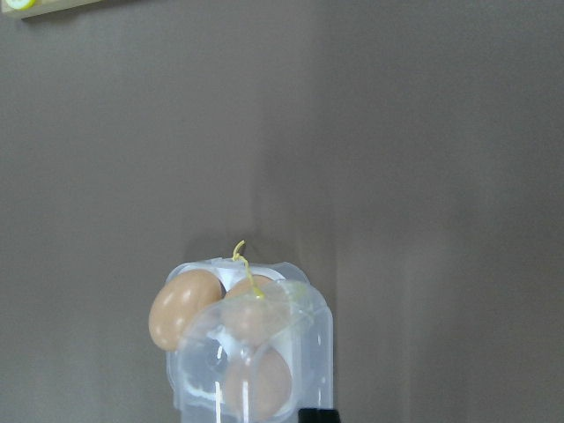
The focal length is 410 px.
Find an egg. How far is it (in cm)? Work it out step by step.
Location: (195, 290)
Edges: (152, 338), (210, 272)
Size in pixels = √((210 - 152)² + (338 - 272)²) = 88 px
Actual size ≈ 5.7 cm
Distance = focal length · actual size / size in pixels = 410 · 5.7 / 88 = 26.6 cm
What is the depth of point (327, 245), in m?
0.278
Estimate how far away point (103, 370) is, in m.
0.382
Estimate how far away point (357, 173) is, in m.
0.266
